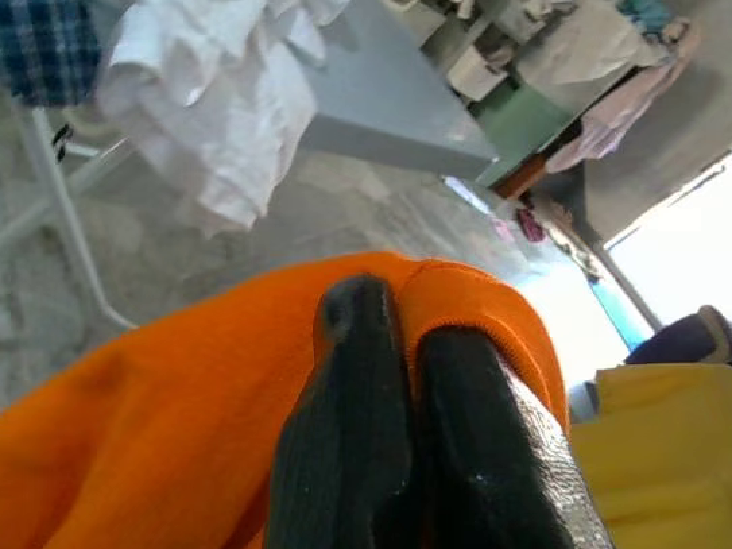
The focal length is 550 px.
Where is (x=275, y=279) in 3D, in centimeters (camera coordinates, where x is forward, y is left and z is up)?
(11.0, 1.8, -0.1)

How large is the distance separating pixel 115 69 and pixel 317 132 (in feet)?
0.640

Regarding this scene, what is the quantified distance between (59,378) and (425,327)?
9.8cm

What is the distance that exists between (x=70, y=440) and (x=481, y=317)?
0.318 feet

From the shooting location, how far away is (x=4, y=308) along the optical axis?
36.16 inches

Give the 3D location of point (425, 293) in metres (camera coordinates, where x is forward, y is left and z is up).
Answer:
(0.085, -0.009, -0.003)

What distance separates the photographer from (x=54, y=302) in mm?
980

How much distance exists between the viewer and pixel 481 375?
6.5 cm

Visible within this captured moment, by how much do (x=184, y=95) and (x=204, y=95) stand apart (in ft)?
0.069

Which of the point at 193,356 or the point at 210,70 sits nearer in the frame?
the point at 193,356

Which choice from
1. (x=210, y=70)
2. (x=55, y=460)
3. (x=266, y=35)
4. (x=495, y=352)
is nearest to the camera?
(x=495, y=352)

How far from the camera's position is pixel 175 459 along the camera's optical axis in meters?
0.097

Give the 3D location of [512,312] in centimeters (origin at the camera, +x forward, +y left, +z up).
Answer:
(8.2, -2.2, -0.6)

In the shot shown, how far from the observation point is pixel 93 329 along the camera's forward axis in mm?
996

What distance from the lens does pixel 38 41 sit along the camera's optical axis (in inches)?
10.87

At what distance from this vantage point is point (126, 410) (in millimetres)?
109

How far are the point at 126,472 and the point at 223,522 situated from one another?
20 mm

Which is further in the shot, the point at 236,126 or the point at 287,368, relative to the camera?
the point at 236,126

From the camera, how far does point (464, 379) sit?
6.5 centimetres

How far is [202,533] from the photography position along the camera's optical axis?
0.313ft

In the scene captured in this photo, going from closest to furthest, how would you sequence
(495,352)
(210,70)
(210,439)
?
(495,352)
(210,439)
(210,70)

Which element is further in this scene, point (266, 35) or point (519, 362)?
point (266, 35)

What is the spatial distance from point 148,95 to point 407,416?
1.091 ft
